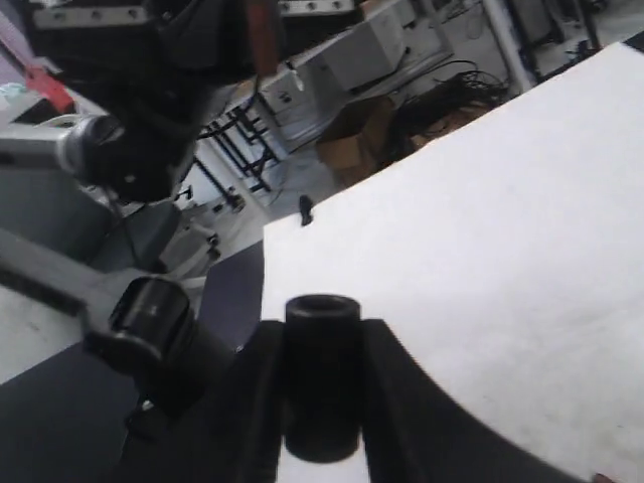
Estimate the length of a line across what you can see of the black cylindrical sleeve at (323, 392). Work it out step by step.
Actual span ≈ 3.5 cm
Edge pixels: (323, 294), (323, 463)
Span in the image = 463 - 294 = 169 px
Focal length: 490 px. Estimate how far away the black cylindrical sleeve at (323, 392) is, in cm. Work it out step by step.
Depth = focal length · actual span / span in the image = 490 · 3.5 / 169 = 10.1 cm
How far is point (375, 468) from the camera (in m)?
0.098
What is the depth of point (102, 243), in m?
2.390
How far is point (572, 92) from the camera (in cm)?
66.0
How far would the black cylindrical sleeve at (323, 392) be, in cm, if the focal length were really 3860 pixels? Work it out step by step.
Depth = focal length · actual span / span in the image = 3860 · 3.5 / 169 = 79.9 cm
